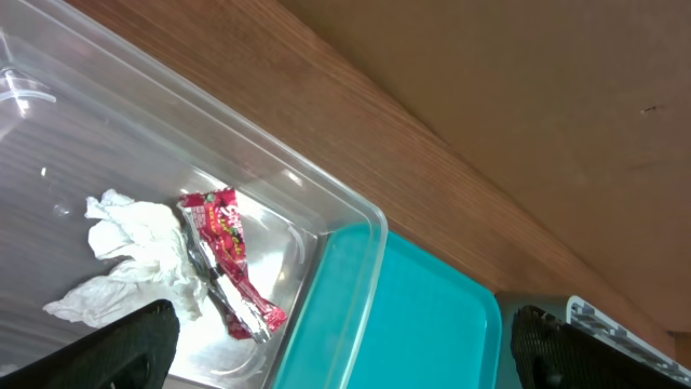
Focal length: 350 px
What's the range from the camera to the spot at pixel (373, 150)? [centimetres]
45 centimetres.
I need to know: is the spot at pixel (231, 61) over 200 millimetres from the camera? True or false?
True.
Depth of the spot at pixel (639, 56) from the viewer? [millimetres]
331 millimetres.
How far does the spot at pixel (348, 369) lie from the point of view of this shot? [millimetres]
248 millimetres.
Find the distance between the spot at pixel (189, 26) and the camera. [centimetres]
35 centimetres.
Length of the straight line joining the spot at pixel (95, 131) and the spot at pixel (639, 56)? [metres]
0.49 metres.
